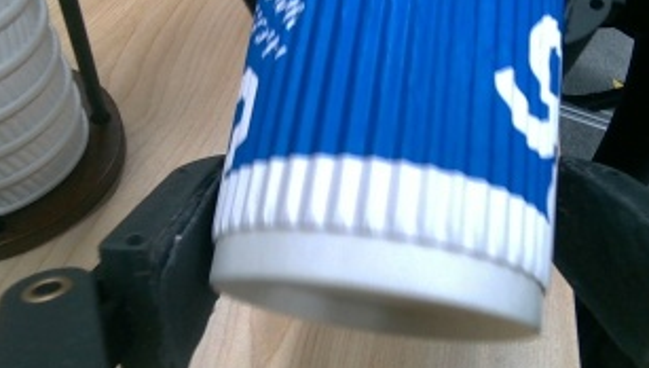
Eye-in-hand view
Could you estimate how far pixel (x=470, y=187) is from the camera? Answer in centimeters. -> 5.8 cm
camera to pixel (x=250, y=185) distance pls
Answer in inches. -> 2.5 in
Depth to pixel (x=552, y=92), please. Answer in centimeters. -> 6.8 cm
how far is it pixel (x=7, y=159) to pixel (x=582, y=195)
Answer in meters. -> 0.179 m
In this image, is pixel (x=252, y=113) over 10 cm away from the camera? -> No
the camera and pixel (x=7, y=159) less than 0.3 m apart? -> Yes
